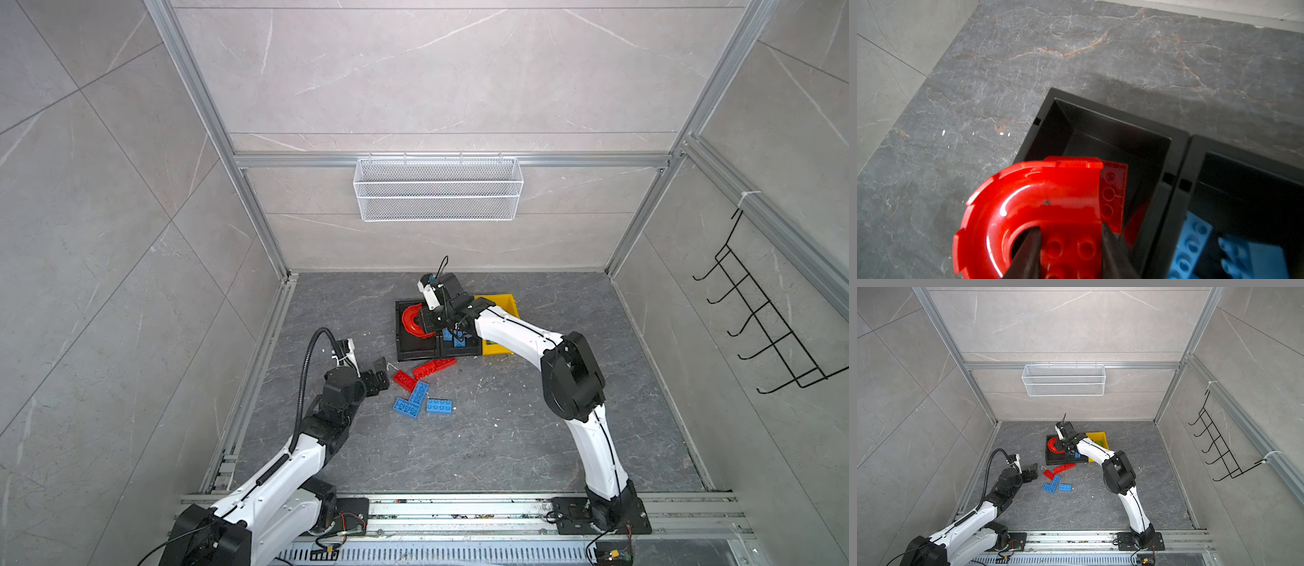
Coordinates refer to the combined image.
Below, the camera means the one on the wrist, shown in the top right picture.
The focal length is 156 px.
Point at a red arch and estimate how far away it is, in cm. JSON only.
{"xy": [1041, 193], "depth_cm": 8.6}
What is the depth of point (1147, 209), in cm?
10.2
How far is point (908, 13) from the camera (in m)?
0.350
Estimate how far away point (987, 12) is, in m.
0.358
